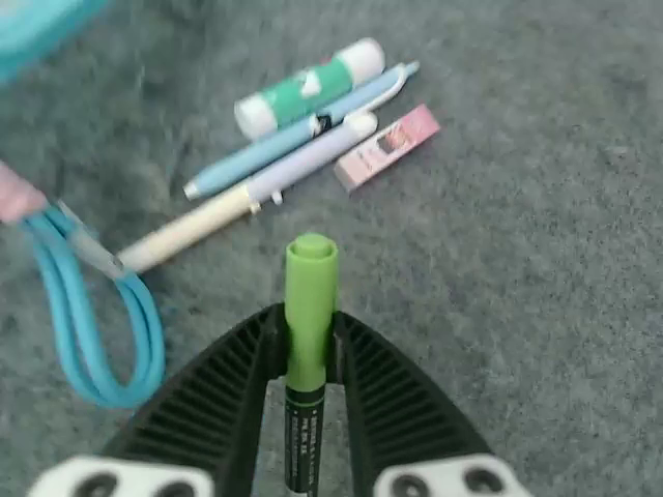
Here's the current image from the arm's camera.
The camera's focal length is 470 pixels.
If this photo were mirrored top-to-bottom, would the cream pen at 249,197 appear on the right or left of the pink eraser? left
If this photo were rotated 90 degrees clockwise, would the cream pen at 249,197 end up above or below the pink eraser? above
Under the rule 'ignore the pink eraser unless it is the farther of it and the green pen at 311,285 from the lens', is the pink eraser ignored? no
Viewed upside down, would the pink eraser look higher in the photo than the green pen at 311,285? no
